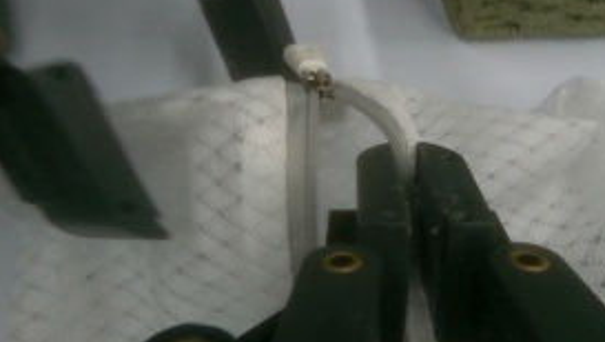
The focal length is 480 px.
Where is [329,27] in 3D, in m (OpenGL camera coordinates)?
(0.012, 0.061, -0.204)

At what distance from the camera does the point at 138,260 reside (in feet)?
0.513

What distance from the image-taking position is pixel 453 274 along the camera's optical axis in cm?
7.3

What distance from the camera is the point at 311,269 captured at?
2.70 inches

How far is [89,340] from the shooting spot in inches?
5.89

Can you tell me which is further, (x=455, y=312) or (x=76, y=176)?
(x=76, y=176)

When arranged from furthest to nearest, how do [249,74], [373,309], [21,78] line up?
[249,74] > [21,78] > [373,309]

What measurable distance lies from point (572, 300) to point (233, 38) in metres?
0.120

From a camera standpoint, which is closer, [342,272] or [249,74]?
[342,272]

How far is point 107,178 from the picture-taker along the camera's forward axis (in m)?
0.107

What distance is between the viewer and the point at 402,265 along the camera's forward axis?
0.076 meters

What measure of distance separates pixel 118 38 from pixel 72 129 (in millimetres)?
104

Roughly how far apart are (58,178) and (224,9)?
69 millimetres

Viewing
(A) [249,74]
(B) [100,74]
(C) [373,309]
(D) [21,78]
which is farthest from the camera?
(B) [100,74]

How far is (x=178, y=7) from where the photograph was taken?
7.96 inches

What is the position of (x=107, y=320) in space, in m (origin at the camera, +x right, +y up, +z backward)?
(-0.057, -0.044, -0.152)

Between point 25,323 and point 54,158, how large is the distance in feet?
0.236

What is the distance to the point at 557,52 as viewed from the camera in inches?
8.23

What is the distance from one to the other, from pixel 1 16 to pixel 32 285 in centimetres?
8.9

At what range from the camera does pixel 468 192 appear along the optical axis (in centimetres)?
8.1

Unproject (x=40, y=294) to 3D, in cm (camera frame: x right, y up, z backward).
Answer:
(-7.7, -3.6, -15.4)

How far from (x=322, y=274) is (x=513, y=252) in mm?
28

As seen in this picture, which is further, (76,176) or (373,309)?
(76,176)
